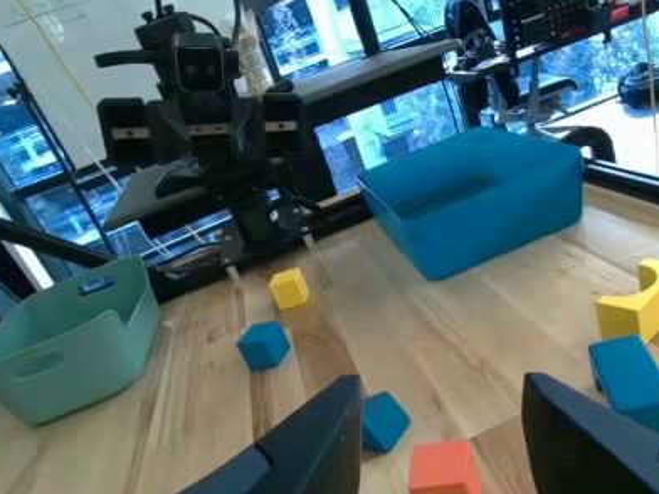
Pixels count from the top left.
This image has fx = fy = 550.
Input: To avoid the small blue cube at (264, 343), does the gripper go right or left? Return JSON.
Output: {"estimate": "right"}
Input: in this photo, which way does the orange cube at (444, 476) have to slide to end up at the small blue cube at (264, 343): right or left? Return JSON.
Output: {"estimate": "left"}
Input: If a person carried the small blue cube at (264, 343) to the orange cube at (444, 476), would they be moving it farther from the camera or closer to the camera? Return JSON.
Output: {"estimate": "closer"}
Input: Is the blue block at (384, 415) close enough for the gripper's fingertips, given they can travel 30 centimetres at most? Return JSON.
Output: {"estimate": true}
Input: Compared with the small blue cube at (264, 343), is the orange cube at (444, 476) down or up in the picture? Return JSON.
Output: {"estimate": "down"}
